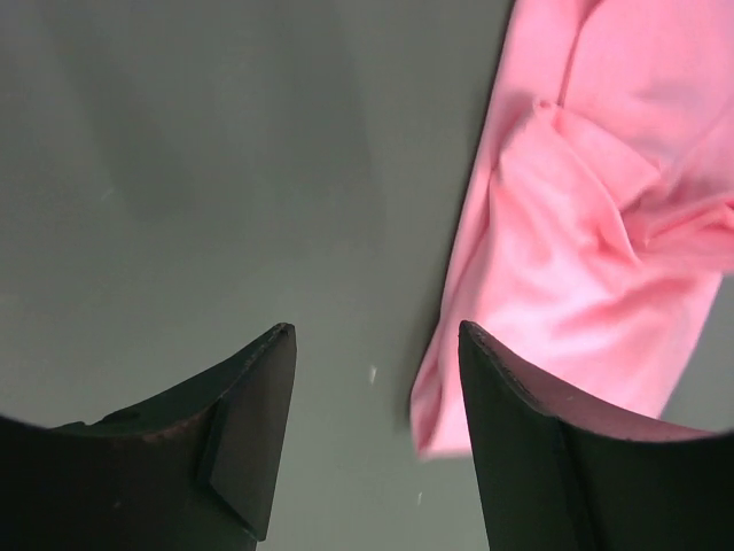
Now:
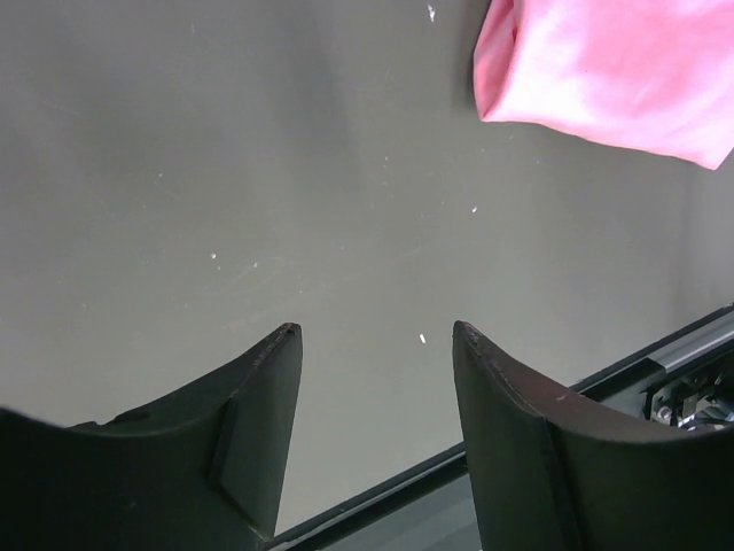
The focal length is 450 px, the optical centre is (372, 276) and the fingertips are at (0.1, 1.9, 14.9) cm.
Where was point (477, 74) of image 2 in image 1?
[414, 413]
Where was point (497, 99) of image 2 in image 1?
[430, 436]
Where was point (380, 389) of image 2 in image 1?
out of view
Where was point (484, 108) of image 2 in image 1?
[419, 442]
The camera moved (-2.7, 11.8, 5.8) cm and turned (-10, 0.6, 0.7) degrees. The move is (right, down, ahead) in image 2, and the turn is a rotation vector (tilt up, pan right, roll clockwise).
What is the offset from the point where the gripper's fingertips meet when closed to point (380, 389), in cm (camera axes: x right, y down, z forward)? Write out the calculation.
Same point in image 1: out of view, so can't triangulate
Estimated depth ≈ 30.2 cm
Right of the camera = (x - centre x) * depth / focal length = (380 - 372) * 30.2 / 450 = 0.5 cm
Down from the camera = (y - centre y) * depth / focal length = (389 - 276) * 30.2 / 450 = 7.6 cm
Offset = (right, down, depth) - fingertips = (0.5, 7.6, 30.2) - (0.1, 1.9, 14.9) = (0.4, 5.7, 15.3) cm
If I closed now, would that point be between the fingertips? no
